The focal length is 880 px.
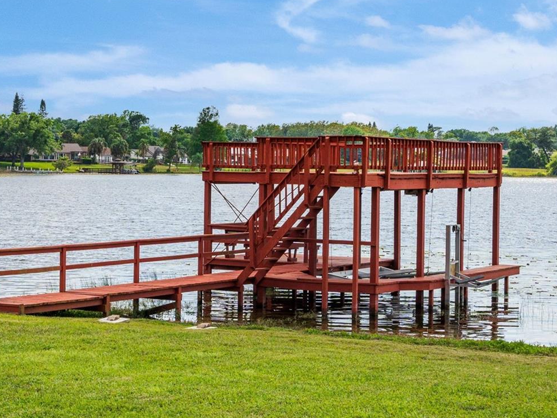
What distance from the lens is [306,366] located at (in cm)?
1159

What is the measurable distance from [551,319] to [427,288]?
10.1 ft

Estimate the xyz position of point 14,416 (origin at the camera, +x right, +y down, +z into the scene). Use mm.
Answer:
(-2688, 2104, 8922)

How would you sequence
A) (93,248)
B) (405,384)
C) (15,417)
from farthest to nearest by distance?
(93,248) → (405,384) → (15,417)

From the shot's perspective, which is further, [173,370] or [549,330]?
[549,330]

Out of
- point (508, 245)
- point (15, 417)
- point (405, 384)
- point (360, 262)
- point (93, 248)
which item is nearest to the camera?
point (15, 417)

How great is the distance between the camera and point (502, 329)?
19.9 metres

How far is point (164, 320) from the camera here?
17757mm

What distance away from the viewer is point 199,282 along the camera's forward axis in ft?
68.1

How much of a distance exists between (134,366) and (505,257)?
28918mm

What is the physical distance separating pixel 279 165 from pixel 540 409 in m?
14.2

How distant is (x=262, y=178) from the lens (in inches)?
909

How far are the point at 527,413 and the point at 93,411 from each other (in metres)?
4.59

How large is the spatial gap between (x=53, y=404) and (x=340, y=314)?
494 inches

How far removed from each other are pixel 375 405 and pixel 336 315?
11572 millimetres

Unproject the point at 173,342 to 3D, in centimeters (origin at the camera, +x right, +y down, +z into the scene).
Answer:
(-157, 198, 1308)

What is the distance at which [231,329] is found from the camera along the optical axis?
15271mm

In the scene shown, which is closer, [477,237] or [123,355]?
[123,355]

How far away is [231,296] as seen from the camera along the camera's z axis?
24.4 m

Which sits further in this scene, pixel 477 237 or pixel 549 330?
pixel 477 237

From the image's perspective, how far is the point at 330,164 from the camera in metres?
20.3

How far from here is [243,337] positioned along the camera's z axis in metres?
14.1

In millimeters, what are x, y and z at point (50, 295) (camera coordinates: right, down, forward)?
(-4625, 1749, 17729)
